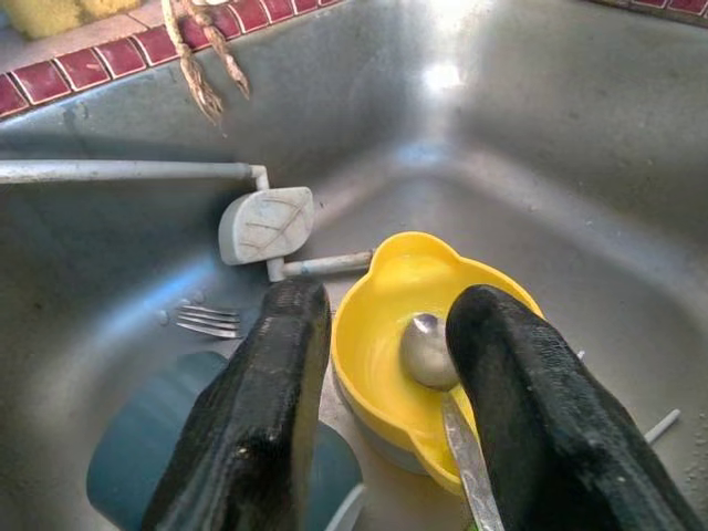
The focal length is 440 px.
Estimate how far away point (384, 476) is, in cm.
24.2
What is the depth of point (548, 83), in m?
0.317
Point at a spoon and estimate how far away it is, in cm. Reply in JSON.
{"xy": [430, 354], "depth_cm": 24.3}
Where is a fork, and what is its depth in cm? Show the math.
Position in the image: (211, 321)
Opposite edges: (175, 315), (240, 326)
Size in the image = sqrt((240 - 175)^2 + (326 - 315)^2) = 66 px
Physical size: about 4.4 cm
Distance = focal length * physical size / size in the image = 440 * 4.4 / 66 = 29.3 cm
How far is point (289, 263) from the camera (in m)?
0.318
